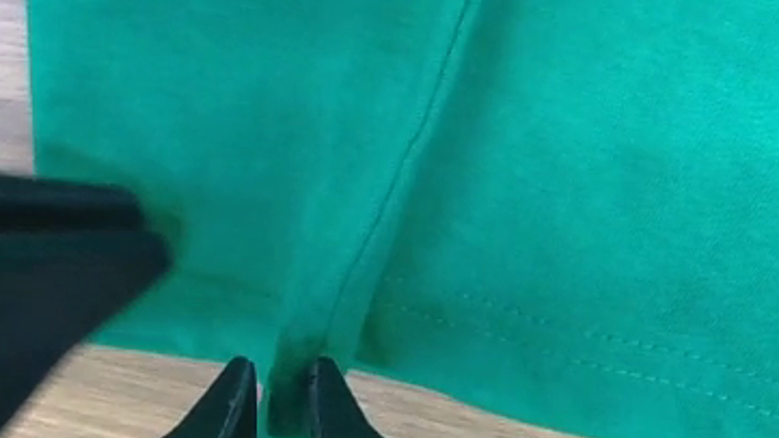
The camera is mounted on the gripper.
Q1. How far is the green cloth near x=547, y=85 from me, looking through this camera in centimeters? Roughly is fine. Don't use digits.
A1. Fourteen centimetres.

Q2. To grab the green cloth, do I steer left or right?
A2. Right.

